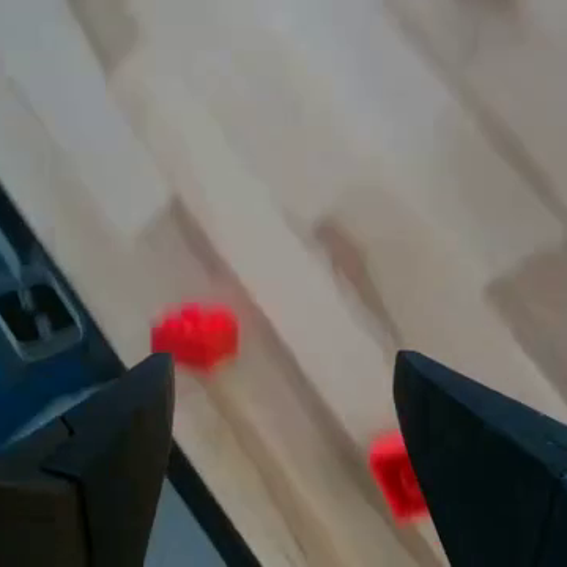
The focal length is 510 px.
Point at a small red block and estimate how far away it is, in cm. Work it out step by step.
Position in the image: (391, 465)
Edge pixels: (380, 437), (411, 520)
Span in the image = sqrt((411 - 380)**2 + (520 - 437)**2) = 89 px
Physical span ~ 3.7 cm
Distance from the camera = focal length * physical span / span in the image = 510 * 3.7 / 89 = 21.2 cm
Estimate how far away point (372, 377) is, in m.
0.235
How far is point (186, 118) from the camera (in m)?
0.248
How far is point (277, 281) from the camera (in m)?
0.245
